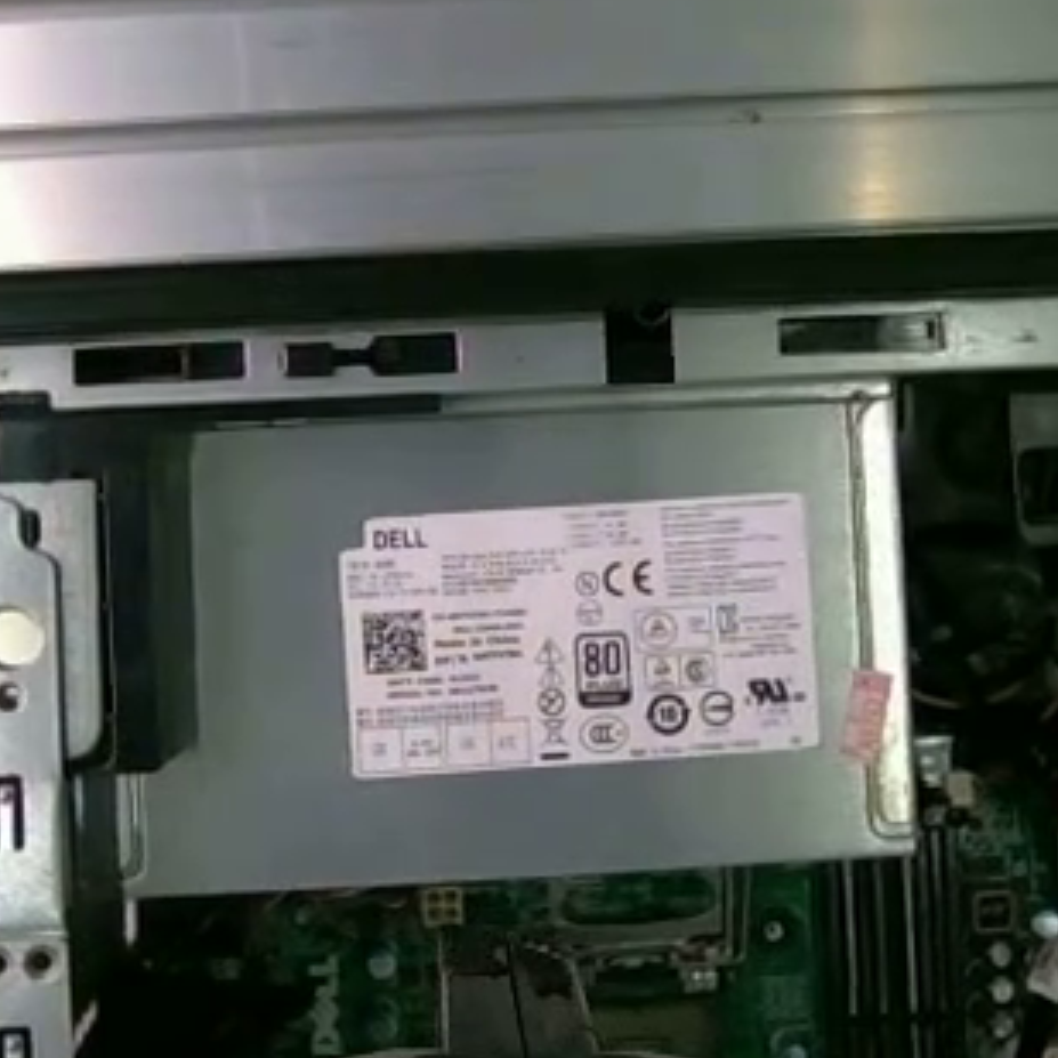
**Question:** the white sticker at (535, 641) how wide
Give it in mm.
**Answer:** about 42mm

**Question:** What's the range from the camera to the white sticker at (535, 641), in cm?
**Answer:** about 22.2cm

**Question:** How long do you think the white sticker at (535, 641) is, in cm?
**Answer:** about 7.6cm

